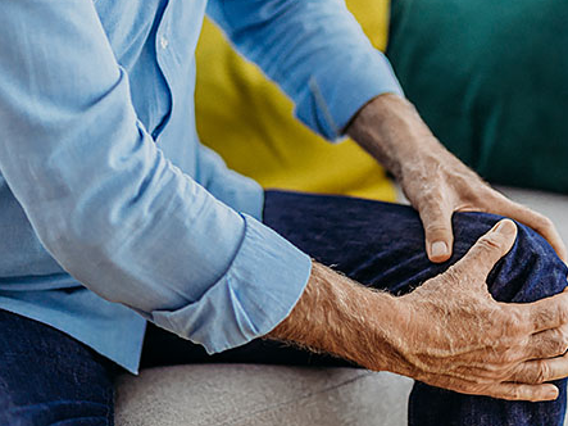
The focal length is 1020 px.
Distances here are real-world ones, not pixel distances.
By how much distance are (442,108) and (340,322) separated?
0.68 meters

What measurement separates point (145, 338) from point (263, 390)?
0.47ft

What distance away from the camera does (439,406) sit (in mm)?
989

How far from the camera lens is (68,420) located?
866 mm

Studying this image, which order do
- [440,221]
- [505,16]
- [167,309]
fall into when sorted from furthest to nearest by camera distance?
1. [505,16]
2. [440,221]
3. [167,309]

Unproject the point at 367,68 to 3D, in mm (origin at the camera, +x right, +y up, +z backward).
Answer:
(100, 174, -1219)

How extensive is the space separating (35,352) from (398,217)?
418mm

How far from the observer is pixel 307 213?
118cm

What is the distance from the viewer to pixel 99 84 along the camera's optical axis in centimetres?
80

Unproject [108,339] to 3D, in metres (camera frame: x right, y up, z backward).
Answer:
(-0.17, -0.12, -1.01)

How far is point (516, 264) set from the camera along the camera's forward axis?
3.27 ft

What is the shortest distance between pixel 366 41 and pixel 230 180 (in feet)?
0.80

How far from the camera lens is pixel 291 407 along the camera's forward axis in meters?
1.05

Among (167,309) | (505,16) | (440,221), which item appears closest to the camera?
(167,309)

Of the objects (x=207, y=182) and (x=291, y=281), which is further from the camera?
(x=207, y=182)

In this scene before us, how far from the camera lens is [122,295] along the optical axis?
84cm

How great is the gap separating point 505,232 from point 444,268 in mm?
71

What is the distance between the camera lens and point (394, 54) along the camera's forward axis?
5.09 feet

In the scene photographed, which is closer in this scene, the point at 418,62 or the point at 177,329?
the point at 177,329

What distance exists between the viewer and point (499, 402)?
96 cm

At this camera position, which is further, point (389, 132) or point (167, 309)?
point (389, 132)

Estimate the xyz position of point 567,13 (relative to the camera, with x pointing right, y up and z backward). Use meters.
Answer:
(0.39, 0.28, -1.40)

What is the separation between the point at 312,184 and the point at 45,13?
2.39ft
